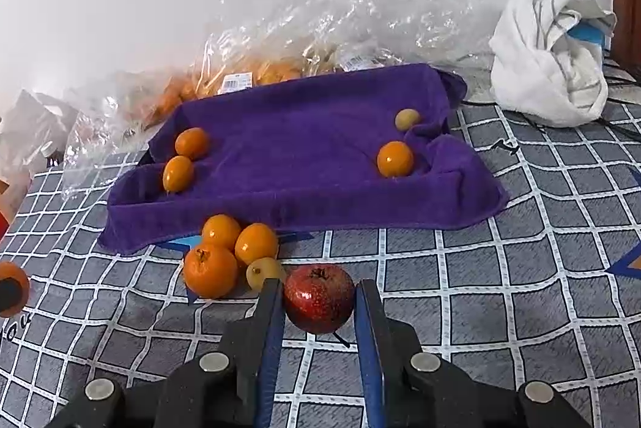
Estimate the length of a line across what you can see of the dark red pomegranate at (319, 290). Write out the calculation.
Actual size ≈ 2.2 cm
Opposite edges: (319, 264), (319, 334)
Size in pixels = 334 - 264 = 70 px
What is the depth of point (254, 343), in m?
0.087
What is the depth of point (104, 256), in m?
0.335
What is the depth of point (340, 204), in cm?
28.7
